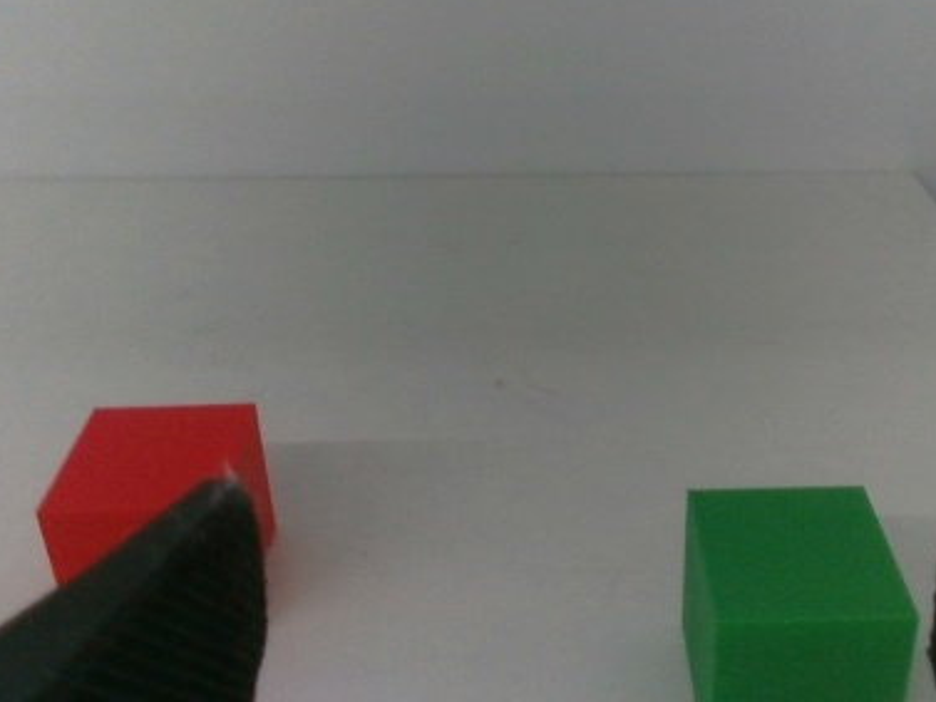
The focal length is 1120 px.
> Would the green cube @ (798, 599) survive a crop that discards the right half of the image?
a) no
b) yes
a) no
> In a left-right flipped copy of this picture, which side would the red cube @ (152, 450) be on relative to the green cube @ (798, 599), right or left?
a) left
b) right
b) right
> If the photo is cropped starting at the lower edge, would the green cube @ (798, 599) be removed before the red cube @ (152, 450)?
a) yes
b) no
a) yes
